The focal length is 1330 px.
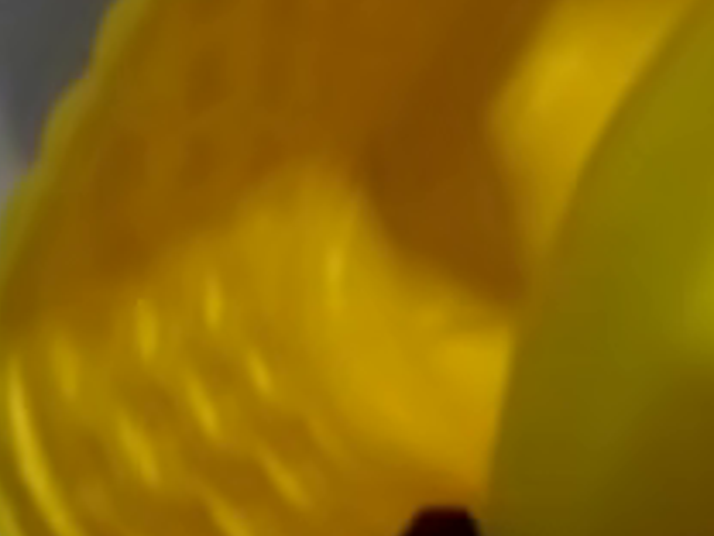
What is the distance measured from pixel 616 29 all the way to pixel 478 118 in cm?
3.2

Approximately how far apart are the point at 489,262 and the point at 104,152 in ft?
0.362

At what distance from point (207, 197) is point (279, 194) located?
0.070 ft

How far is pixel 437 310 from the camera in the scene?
0.879 ft

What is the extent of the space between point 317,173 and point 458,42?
4.0cm

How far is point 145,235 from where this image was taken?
200 mm

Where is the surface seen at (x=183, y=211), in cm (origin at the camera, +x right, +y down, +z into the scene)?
(-2.7, -0.9, 20.5)

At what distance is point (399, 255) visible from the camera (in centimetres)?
26.1

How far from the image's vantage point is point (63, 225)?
0.590 feet

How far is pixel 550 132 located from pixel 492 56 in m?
0.019

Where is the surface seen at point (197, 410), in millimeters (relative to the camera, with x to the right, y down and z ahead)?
(-26, 23, 217)

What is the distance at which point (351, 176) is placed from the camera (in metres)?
0.246

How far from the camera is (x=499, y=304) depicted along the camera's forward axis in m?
0.270

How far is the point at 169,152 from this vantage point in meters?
0.189

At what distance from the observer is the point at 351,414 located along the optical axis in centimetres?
25.3

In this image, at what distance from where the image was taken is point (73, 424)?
0.196 m

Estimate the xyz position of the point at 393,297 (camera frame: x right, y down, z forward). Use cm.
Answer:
(0.7, 0.6, 26.1)
